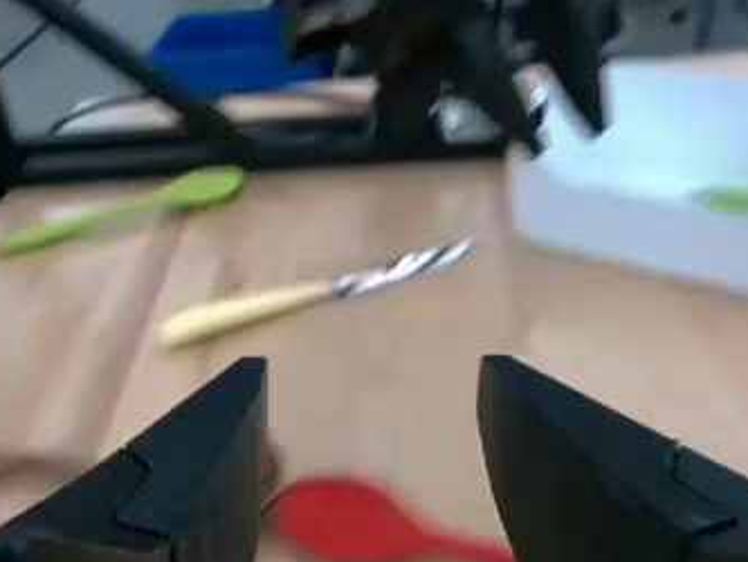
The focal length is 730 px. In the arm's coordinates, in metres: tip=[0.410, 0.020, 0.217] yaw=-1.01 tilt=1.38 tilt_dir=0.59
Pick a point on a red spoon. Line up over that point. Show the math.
Red spoon: at (333, 513)
Spot straight below the gripper: below the picture
Error right in the picture ≈ -0.023 m
Error up in the picture ≈ 0.137 m
Picture right, in the arm's axes = (cos(yaw), sin(yaw)) = (cos(-1.01), sin(-1.01)) = (0.532, -0.847)
Picture up, in the arm's axes = (-sin(yaw), cos(yaw)) = (0.847, 0.532)
Move = error right · picture right + error up · picture up = -0.023 · (0.532, -0.847) + 0.137 · (0.847, 0.532) = (0.104, 0.092) m
New position = tip + move = (0.410, 0.020) + (0.104, 0.092) = (0.514, 0.112) m
Distance to move = √(0.104² + 0.092²) = 0.139 m
Lined up before moving (within 0.02 m)? 0.139 ≥ 0.02, so no
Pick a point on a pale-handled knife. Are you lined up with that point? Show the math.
Pale-handled knife: at (230, 313)
Spot straight below the gripper: below the picture
Error right in the picture ≈ -0.082 m
Error up in the picture ≈ 0.289 m
Picture right, in the arm's axes = (cos(yaw), sin(yaw)) = (cos(-1.01), sin(-1.01)) = (0.532, -0.847)
Picture up, in the arm's axes = (-sin(yaw), cos(yaw)) = (0.847, 0.532)
Move = error right · picture right + error up · picture up = -0.082 · (0.532, -0.847) + 0.289 · (0.847, 0.532) = (0.201, 0.223) m
New position = tip + move = (0.410, 0.020) + (0.201, 0.223) = (0.611, 0.243) m
Distance to move = √(0.201² + 0.223²) = 0.300 m
Lined up (within 0.02 m)? 0.300 ≥ 0.02, so no
